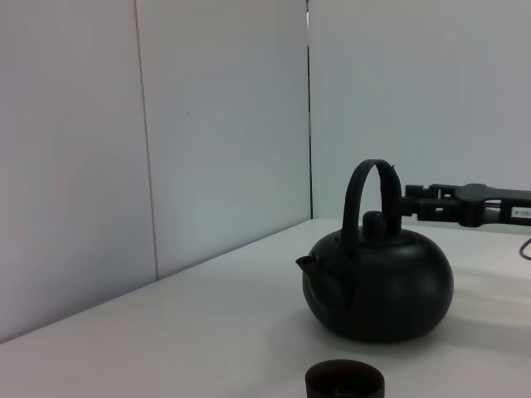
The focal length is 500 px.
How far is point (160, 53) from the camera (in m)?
0.641
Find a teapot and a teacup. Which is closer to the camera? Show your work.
Teapot: at (382, 287), depth ≈ 41.8 cm
Teacup: at (345, 381), depth ≈ 34.7 cm
Depths: 34.7 < 41.8
Answer: teacup
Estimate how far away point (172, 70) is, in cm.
66.0
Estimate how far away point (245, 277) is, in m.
0.650
